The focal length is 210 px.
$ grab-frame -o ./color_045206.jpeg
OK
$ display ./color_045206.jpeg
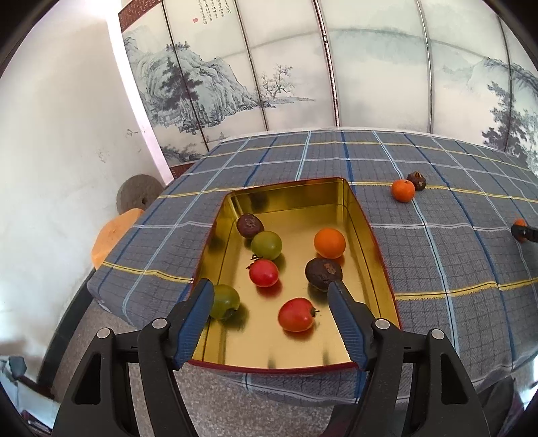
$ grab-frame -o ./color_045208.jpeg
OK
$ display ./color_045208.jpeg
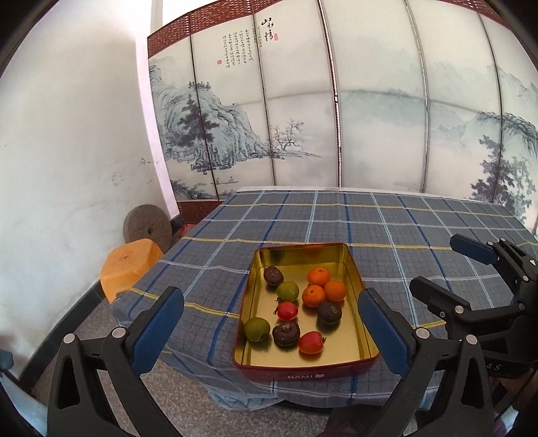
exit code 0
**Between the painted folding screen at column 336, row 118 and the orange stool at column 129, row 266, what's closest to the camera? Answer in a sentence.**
Between the painted folding screen at column 336, row 118 and the orange stool at column 129, row 266, the one closer to the camera is the orange stool.

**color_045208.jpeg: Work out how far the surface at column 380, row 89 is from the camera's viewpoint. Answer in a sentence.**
The surface at column 380, row 89 has a depth from the camera of 73.6 cm.

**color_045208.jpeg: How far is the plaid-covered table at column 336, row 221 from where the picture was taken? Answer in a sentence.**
The camera is separated from the plaid-covered table at column 336, row 221 by 53.7 cm.

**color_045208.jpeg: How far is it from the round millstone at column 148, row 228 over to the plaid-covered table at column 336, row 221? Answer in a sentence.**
The distance from the round millstone at column 148, row 228 to the plaid-covered table at column 336, row 221 is 151.9 cm.

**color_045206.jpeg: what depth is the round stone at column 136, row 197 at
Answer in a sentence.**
Measured from the camera, the round stone at column 136, row 197 is 136.2 cm away.

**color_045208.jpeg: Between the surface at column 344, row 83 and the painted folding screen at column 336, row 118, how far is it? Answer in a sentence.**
The distance separating the painted folding screen at column 336, row 118 and the surface at column 344, row 83 is roughly 19.2 cm.

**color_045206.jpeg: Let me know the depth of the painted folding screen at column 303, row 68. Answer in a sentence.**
The painted folding screen at column 303, row 68 is at a depth of 78.0 cm.

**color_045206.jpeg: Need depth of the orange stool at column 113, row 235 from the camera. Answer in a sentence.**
The camera sees the orange stool at column 113, row 235 at a depth of 70.8 cm.

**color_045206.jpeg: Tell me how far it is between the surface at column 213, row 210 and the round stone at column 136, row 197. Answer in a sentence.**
The distance separating the surface at column 213, row 210 and the round stone at column 136, row 197 is roughly 138.3 cm.

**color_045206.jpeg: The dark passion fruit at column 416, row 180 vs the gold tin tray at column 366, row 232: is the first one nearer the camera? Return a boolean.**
False

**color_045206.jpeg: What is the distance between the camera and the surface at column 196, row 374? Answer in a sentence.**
The surface at column 196, row 374 is at a depth of 65.9 cm.

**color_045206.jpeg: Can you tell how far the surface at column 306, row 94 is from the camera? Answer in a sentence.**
In camera coordinates, the surface at column 306, row 94 has a depth of 88.4 cm.

